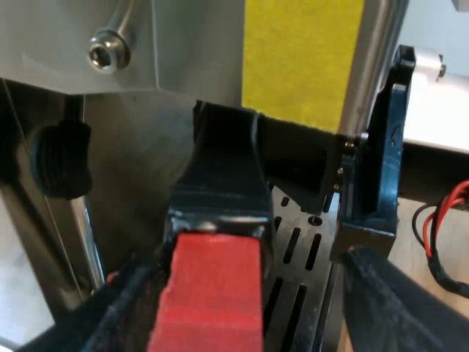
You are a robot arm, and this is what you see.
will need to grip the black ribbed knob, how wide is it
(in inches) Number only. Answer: 0.8
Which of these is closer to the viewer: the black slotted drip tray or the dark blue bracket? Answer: dark blue bracket
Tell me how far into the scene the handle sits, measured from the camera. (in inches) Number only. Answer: 4.5
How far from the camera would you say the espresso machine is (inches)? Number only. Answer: 4.4
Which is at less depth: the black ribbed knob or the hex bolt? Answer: hex bolt
